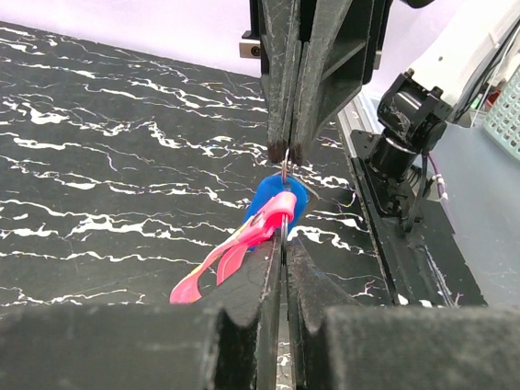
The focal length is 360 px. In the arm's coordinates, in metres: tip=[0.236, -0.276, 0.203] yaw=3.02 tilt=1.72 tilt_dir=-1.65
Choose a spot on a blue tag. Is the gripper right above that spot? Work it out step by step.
Blue tag: at (270, 187)
Going straight down, the gripper lands at: (282, 245)
Error right in the picture ≈ -0.010 m
Error up in the picture ≈ 0.017 m
Picture right, in the arm's axes = (cos(yaw), sin(yaw)) = (cos(3.02), sin(3.02)) = (-0.993, 0.121)
Picture up, in the arm's axes = (-sin(yaw), cos(yaw)) = (-0.121, -0.993)
Move = error right × picture right + error up × picture up = -0.010 × (-0.993, 0.121) + 0.017 × (-0.121, -0.993) = (0.008, -0.018) m
New position = tip + move = (0.236, -0.276) + (0.008, -0.018) = (0.244, -0.294) m
Distance to move = √(0.008² + (-0.018)²) = 0.01970 m
Lined up (within 0.02 m)? 0.01970 < 0.02, so yes
